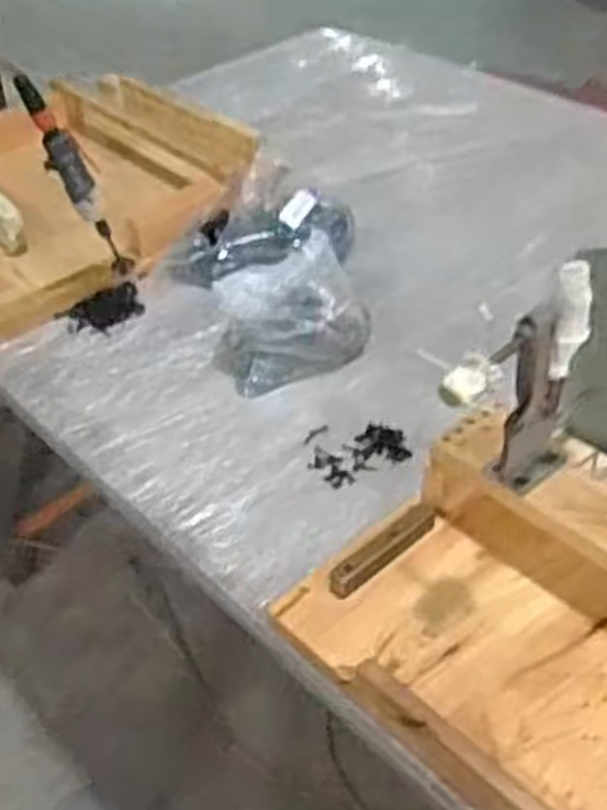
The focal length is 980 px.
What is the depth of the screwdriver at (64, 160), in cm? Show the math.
Opposite edges: (22, 72), (121, 271)
Physical size across the line of sight ≈ 29.0 cm
Apparent size = √((121 - 22)² + (271 - 72)²) = 222 px
Distance = focal length × physical size / apparent size = 980 × 29.0 / 222 = 128.0 cm
